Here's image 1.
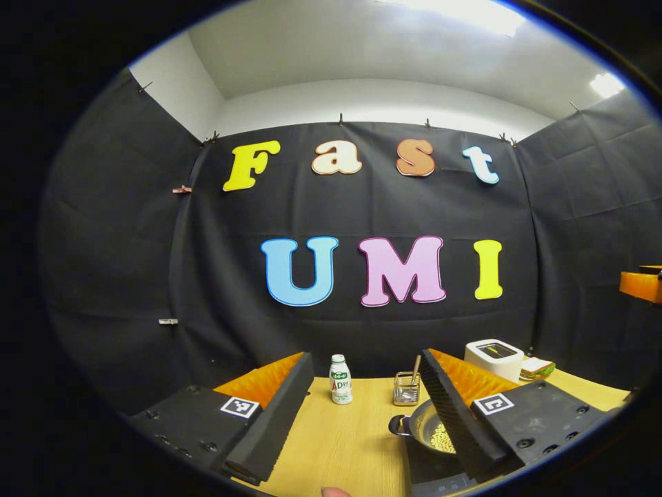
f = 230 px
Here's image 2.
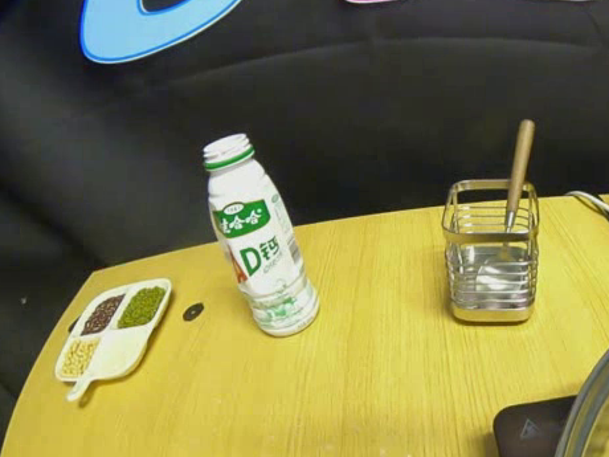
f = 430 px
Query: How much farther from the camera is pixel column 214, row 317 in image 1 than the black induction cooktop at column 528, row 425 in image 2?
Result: 0.701m.
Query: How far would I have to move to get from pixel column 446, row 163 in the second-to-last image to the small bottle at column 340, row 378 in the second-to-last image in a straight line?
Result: 1.132m.
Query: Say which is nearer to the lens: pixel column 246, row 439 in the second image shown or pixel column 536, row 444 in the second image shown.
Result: Pixel column 536, row 444 in the second image shown.
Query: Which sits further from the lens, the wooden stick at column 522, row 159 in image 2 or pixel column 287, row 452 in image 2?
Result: The wooden stick at column 522, row 159 in image 2.
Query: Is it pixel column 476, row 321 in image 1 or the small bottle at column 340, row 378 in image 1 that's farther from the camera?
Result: Pixel column 476, row 321 in image 1.
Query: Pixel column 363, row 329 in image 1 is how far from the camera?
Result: 0.834m.
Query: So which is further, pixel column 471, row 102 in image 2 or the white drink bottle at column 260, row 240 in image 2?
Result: Pixel column 471, row 102 in image 2.
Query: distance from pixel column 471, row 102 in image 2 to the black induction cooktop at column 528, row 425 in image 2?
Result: 0.524m.
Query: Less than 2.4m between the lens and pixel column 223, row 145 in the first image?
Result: Yes.
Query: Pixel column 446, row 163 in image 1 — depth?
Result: 0.919m.
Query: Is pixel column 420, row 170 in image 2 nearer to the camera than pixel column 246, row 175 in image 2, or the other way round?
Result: Pixel column 246, row 175 in image 2.
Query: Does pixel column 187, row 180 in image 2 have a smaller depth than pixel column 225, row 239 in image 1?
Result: Yes.
